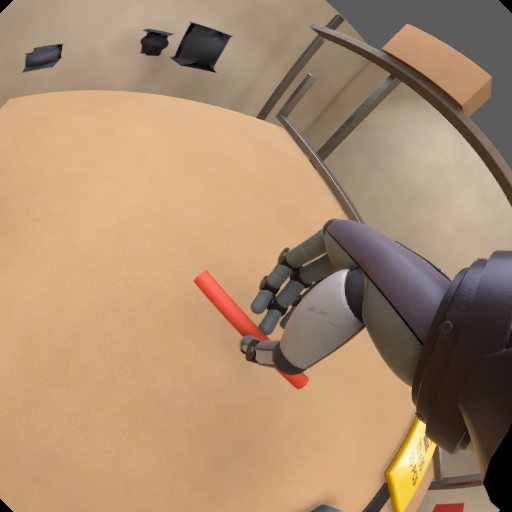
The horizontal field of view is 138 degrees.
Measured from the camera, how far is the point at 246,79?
1.369 metres

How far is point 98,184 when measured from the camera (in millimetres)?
273

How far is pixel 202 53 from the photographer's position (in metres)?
0.731

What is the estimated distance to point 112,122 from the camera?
0.349m

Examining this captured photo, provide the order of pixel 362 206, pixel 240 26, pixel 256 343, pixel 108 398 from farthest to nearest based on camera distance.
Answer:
pixel 362 206 → pixel 240 26 → pixel 108 398 → pixel 256 343

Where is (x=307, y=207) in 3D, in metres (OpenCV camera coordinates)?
(0.140, -0.132, 0.557)

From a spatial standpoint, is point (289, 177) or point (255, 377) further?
point (289, 177)

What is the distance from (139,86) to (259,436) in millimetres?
1964

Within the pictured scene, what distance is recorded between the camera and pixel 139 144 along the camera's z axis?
1.182 ft

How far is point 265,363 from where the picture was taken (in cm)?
12.8

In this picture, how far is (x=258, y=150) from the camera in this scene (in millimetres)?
587

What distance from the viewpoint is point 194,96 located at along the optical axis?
1.367 m

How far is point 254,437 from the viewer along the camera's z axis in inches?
8.43

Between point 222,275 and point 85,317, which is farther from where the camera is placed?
point 222,275

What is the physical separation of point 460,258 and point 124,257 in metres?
1.953

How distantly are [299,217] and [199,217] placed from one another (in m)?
0.260

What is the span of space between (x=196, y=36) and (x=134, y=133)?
0.905 metres

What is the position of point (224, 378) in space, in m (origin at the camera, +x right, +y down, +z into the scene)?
(-0.041, 0.159, 0.243)

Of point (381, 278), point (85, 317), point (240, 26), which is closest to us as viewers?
point (381, 278)

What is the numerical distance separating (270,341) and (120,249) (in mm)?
242

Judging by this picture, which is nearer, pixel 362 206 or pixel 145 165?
pixel 145 165

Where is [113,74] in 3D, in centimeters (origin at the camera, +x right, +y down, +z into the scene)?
(-102.1, -130.0, 87.3)

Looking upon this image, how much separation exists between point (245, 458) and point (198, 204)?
1.347 ft
